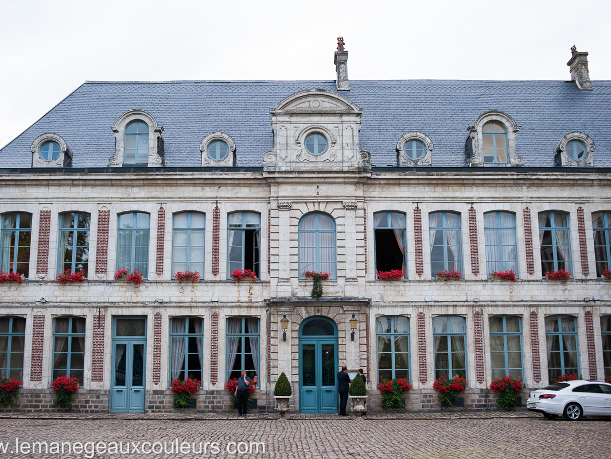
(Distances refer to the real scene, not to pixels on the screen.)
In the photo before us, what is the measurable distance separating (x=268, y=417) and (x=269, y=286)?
149 inches

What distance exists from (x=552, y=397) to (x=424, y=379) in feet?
12.1

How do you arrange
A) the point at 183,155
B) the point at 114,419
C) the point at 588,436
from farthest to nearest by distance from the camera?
the point at 183,155 > the point at 114,419 > the point at 588,436

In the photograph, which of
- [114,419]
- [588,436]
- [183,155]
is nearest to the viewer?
[588,436]

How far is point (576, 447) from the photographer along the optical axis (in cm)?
1126

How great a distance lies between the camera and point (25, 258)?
18.6 meters

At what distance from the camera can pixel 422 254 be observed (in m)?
18.5

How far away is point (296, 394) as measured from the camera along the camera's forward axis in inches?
688

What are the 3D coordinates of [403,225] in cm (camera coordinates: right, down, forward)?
(306, -13, 1884)

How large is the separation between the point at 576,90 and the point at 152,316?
57.8ft

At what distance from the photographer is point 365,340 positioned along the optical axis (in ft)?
58.3

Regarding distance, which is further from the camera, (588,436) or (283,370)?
(283,370)

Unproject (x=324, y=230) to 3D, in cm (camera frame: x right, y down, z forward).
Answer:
(58, 2, 1852)

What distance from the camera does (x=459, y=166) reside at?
19.1 metres

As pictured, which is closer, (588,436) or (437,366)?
(588,436)

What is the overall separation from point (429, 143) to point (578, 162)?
4786mm

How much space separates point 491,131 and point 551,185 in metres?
2.53

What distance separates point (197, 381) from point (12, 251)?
7060 millimetres

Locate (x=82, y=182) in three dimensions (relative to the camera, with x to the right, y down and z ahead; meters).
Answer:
(-6.94, -1.46, 18.78)

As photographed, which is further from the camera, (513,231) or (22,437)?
(513,231)

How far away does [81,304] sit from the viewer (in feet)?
59.4

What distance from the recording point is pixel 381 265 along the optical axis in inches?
731

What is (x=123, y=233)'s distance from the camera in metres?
18.8
